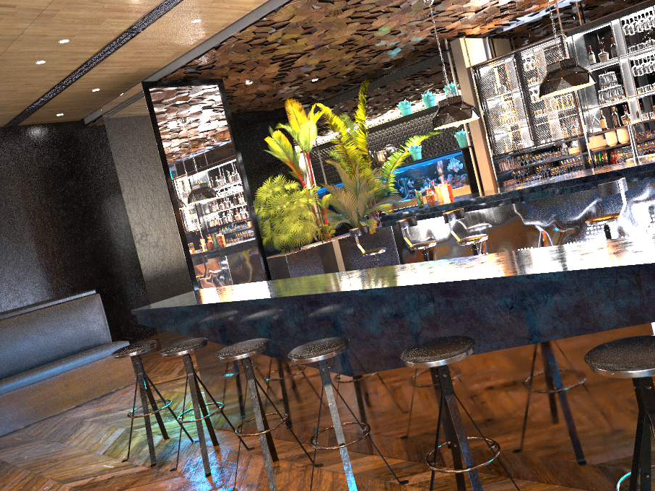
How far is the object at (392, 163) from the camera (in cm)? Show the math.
Edges: (380, 166), (405, 157)
True size ~ 49.7 cm
Apparent size = sqrt((405 - 380)**2 + (166 - 157)**2) = 27 px
Focal length ~ 640 px
Distance from the camera = focal length * true size / apparent size = 640 * 49.7 / 27 = 1178.1 cm
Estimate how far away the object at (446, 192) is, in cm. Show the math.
Edges: (443, 181), (449, 203)
True size ~ 27.0 cm
Apparent size = sqrt((449 - 443)**2 + (203 - 181)**2) = 23 px
Distance from the camera = focal length * true size / apparent size = 640 * 27.0 / 23 = 751.3 cm
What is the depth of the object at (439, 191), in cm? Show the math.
Edges: (433, 181), (437, 202)
True size ~ 27.8 cm
Apparent size = sqrt((437 - 433)**2 + (202 - 181)**2) = 21 px
Distance from the camera = focal length * true size / apparent size = 640 * 27.8 / 21 = 847.2 cm
